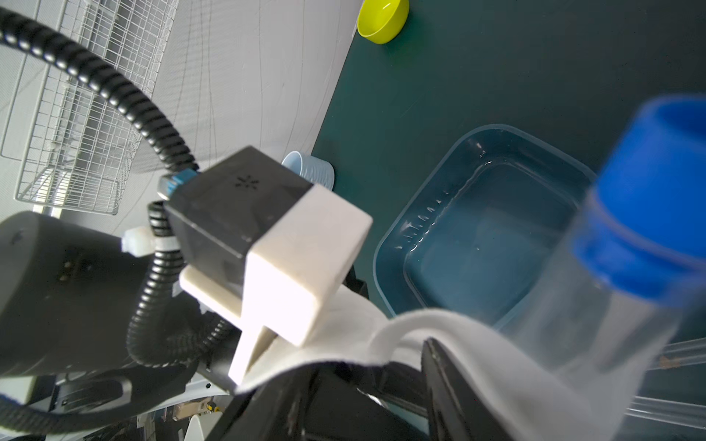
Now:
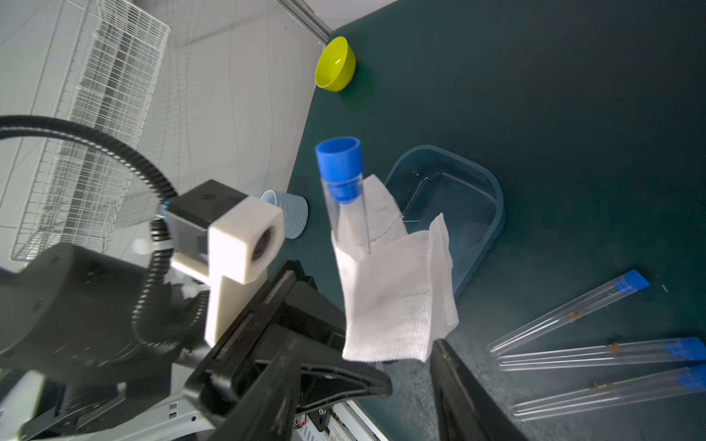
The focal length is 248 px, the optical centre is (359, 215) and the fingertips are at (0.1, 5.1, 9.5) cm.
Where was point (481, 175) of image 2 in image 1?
[570, 171]
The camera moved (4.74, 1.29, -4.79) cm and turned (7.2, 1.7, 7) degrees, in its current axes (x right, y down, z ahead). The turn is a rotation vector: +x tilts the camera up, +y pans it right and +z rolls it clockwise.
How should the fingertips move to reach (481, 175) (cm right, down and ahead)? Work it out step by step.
Same point in image 1: (570, 171)
Lens distortion: small
Without the rotation = (570, 171) rotated by (-7.2, -1.7, -7) degrees = (549, 179)
Shift in x = 549 − 481 = 68 px
Pixels from centre = 549 − 359 = 190 px
Depth = (focal length × move right − pixels from centre × move ahead) ÷ shift = (248 × 4.74 − 190 × (-4.79)) ÷ 68 = (1175.52 − (-910.1)) ÷ 68 = 2085.62 ÷ 68 = 30.7 cm
Right of the camera ≈ 15.0 cm
Down from the camera ≈ -4.6 cm
Offset = (right, down, depth) − fingertips = (15.0, -4.6, 30.7) − (0.1, 5.1, 9.5) = (14.9, -9.7, 21.2) cm
Between the fingers? no
